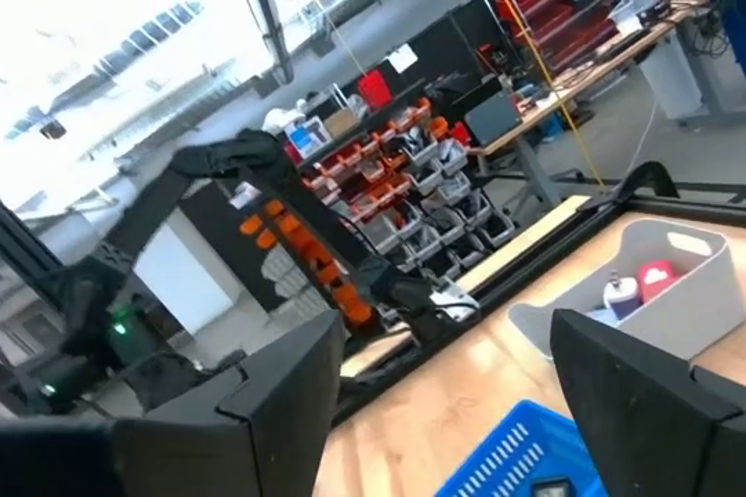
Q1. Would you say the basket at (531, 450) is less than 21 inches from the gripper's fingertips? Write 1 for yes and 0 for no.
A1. 1

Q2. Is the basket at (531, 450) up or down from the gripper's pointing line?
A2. down

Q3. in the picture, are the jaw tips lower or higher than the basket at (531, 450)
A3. higher

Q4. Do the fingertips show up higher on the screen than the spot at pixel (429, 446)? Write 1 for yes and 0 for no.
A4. 1

